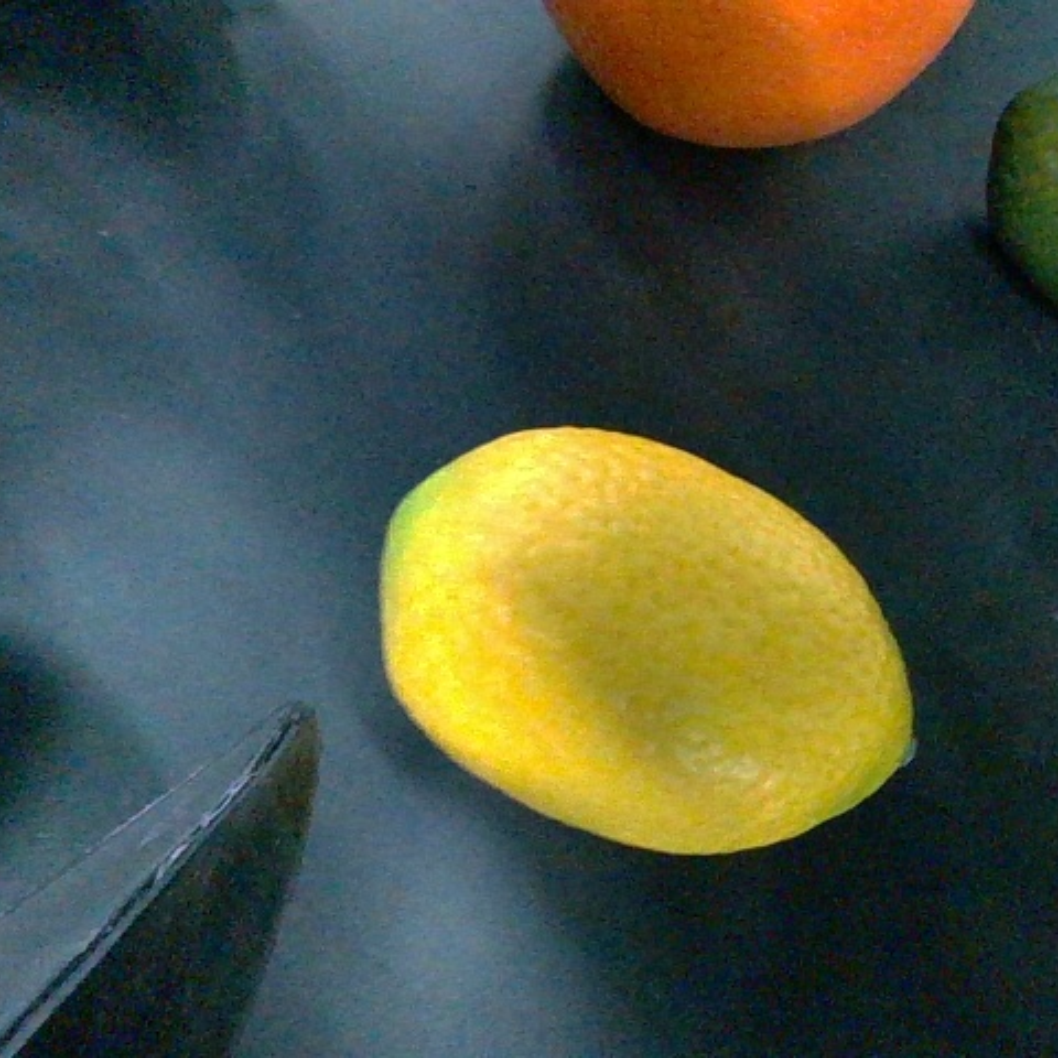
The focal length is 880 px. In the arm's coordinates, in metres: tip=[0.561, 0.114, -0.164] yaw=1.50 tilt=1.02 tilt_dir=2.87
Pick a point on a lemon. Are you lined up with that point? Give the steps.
Lemon: at (640, 640)
Going straight down, the gripper lands at: (649, 757)
Offset right in the picture ≈ -0.003 m
Offset up in the picture ≈ 0.014 m
Picture right, in the arm's axes = (cos(yaw), sin(yaw)) = (cos(1.50), sin(1.50)) = (0.071, 0.997)
Picture up, in the arm's axes = (-sin(yaw), cos(yaw)) = (-0.997, 0.071)
Move = offset right × picture right + offset up × picture up = -0.003 × (0.071, 0.997) + 0.014 × (-0.997, 0.071) = (-0.014, -0.002) m
New position = tip + move = (0.561, 0.114) + (-0.014, -0.002) = (0.547, 0.112) m
Distance to move = √((-0.014)² + (-0.002)²) = 0.014 m
Lined up (within 0.02 m)? 0.014 < 0.02, so yes
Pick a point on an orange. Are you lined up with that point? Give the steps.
Orange: at (761, 54)
Going straight down, the gripper lands at: (649, 757)
Offset right in the picture ≈ 0.020 m
Offset up in the picture ≈ 0.134 m
Picture right, in the arm's axes = (cos(yaw), sin(yaw)) = (cos(1.50), sin(1.50)) = (0.071, 0.997)
Picture up, in the arm's axes = (-sin(yaw), cos(yaw)) = (-0.997, 0.071)
Move = offset right × picture right + offset up × picture up = 0.020 × (0.071, 0.997) + 0.134 × (-0.997, 0.071) = (-0.132, 0.029) m
New position = tip + move = (0.561, 0.114) + (-0.132, 0.029) = (0.429, 0.143) m
Distance to move = √((-0.132)² + 0.029²) = 0.135 m
Lined up (within 0.02 m)? 0.135 ≥ 0.02, so no
